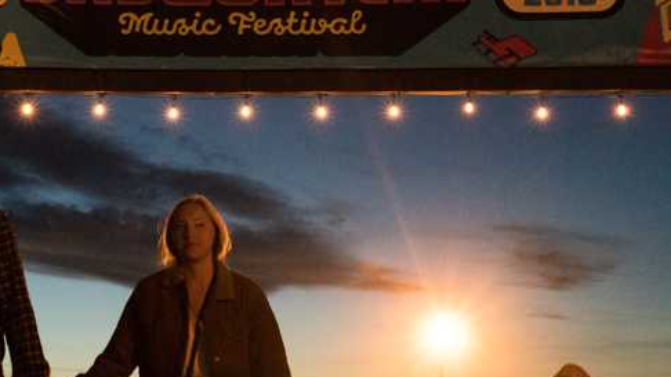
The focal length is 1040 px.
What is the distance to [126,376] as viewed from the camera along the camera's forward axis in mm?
4416

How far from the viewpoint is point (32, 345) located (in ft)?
13.5

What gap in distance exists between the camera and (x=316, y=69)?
9.78 meters

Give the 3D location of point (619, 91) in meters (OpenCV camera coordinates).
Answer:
(2.60, -0.88, 9.99)

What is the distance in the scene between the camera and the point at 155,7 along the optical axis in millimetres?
10105

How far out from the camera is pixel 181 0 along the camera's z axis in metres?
10.2

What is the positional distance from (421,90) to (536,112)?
4.13ft

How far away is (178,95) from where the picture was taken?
32.4ft

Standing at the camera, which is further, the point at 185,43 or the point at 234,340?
the point at 185,43

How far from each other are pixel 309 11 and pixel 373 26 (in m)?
0.63

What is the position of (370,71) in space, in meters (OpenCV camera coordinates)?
(0.31, -1.08, 9.79)

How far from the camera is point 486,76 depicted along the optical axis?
990 centimetres

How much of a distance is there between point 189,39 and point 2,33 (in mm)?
1802

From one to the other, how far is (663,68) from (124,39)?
5.02m

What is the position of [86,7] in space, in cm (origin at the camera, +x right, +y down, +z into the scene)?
(-242, -175, 1008)

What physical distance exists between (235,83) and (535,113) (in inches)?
115

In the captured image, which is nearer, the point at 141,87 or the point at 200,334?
the point at 200,334

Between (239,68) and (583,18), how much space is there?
3.34 metres

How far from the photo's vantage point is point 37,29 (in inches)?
393

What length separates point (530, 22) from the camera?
1034 centimetres
